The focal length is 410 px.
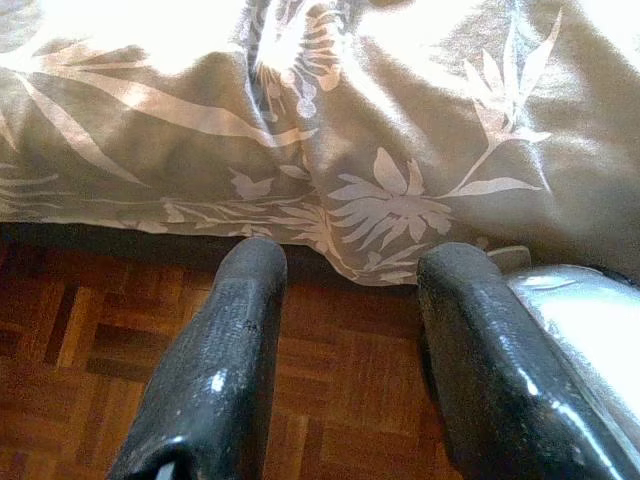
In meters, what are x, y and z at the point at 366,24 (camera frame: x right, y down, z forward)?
(0.022, -0.103, 0.192)

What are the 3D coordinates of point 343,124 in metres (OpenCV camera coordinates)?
(0.011, -0.056, 0.198)

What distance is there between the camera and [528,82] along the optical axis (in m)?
0.184

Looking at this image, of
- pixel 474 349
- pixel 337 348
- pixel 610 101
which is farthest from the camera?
pixel 337 348

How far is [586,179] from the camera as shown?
19.1 centimetres

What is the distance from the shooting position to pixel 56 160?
0.794 feet

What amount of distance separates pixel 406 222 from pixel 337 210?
0.041m

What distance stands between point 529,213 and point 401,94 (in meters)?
0.092

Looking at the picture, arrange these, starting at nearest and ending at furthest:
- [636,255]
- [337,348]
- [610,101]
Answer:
[610,101] → [636,255] → [337,348]

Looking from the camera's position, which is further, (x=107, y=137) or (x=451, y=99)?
(x=107, y=137)

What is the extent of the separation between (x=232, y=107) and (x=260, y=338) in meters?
0.167

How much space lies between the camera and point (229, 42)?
7.96 inches

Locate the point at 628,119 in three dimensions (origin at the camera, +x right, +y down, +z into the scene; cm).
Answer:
(13.8, -5.4, 17.8)

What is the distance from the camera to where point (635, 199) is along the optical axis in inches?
7.53

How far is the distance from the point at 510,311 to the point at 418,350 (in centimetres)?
55.4

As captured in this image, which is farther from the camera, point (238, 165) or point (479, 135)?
point (238, 165)

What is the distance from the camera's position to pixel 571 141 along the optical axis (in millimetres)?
185

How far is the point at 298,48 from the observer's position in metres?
0.196

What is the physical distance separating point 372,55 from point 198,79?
0.089 m

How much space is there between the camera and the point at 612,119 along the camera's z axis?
179 mm

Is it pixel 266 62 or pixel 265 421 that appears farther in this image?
pixel 266 62

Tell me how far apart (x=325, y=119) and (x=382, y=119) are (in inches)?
1.10

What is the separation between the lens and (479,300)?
0.229 feet
